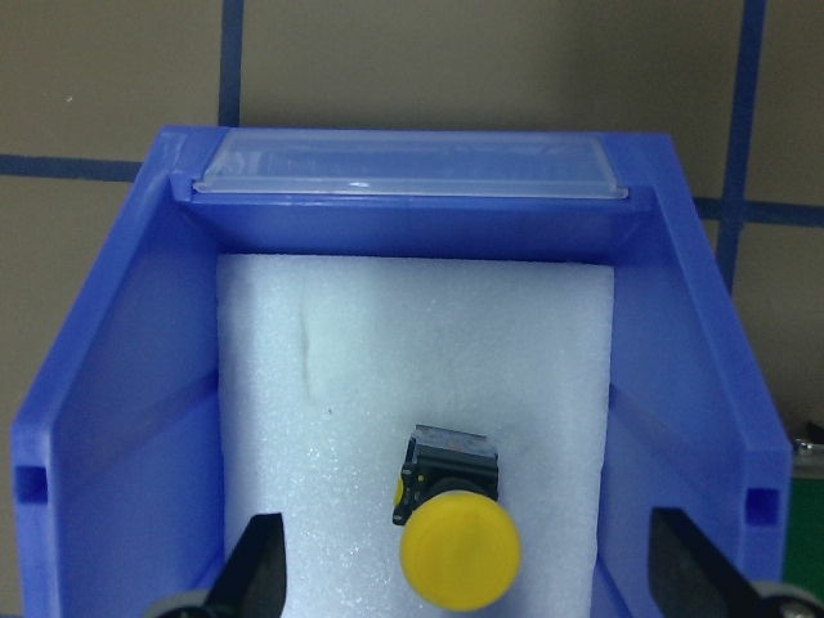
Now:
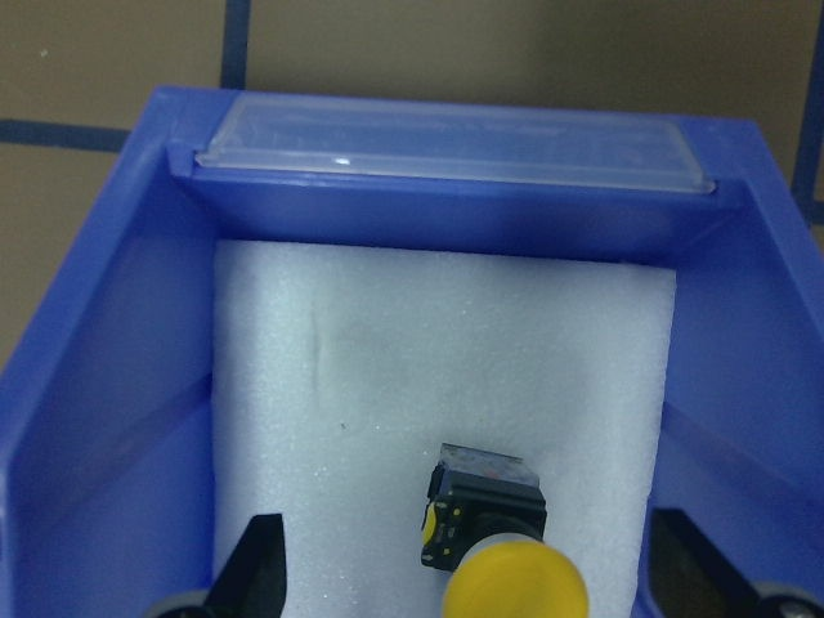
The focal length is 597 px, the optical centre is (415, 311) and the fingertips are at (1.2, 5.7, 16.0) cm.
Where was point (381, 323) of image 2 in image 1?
[359, 322]
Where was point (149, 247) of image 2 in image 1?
[157, 262]
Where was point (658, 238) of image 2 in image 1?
[593, 240]
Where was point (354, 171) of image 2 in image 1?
[327, 192]
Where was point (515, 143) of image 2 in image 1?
[462, 162]
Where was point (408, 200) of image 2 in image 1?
[374, 214]
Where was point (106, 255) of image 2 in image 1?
[120, 270]
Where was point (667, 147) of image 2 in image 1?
[589, 160]
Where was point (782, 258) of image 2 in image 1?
[680, 254]
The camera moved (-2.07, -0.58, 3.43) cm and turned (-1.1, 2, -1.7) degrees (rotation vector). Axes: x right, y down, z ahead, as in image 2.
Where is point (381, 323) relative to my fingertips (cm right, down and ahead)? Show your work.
Same point in image 1: (359, 322)
Lens distortion: small
With the camera's turn undone = (359, 322) rotated by (1.1, -2, 1.7) degrees = (338, 309)
Disparity in x = 338 − 381 = -43 px
Pixels from centre = 338 − 415 = -77 px
Depth = (focal length × move right − pixels from centre × move ahead) / disparity = (597 × (-2.07) − (-77) × 3.43) / (-43) = (-1235.79 − (-264.11)) / (-43) = -971.68 / (-43) = 22.6 cm
Right of the camera = (x − centre x) × depth / focal length = (381 − 415) × 22.6 / 597 = -1.3 cm
Down from the camera = (y − centre y) × depth / focal length = (323 − 311) × 22.6 / 597 = 0.5 cm
Offset = (right, down, depth) − fingertips = (-1.3, 0.5, 22.6) − (1.2, 5.7, 16.0) = (-2.5, -5.2, 6.6) cm
If I closed now, would that point be between the fingertips? no
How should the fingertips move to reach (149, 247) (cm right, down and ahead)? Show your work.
Same point in image 1: (157, 262)
Lens distortion: small
With the camera's turn undone = (157, 262) rotated by (1.1, -2, 1.7) degrees = (133, 241)
Disparity in x = 133 − 149 = -16 px
Pixels from centre = 133 − 415 = -282 px
Depth = (focal length × move right − pixels from centre × move ahead) / disparity = (597 × (-2.07) − (-282) × 3.43) / (-16) = (-1235.79 − (-967.26)) / (-16) = -268.53 / (-16) = 16.8 cm
Right of the camera = (x − centre x) × depth / focal length = (149 − 415) × 16.8 / 597 = -7.5 cm
Down from the camera = (y − centre y) × depth / focal length = (247 − 311) × 16.8 / 597 = -1.8 cm
Offset = (right, down, depth) − fingertips = (-7.5, -1.8, 16.8) − (1.2, 5.7, 16.0) = (-8.7, -7.5, 0.8) cm
If I closed now, would that point be between the fingertips? no
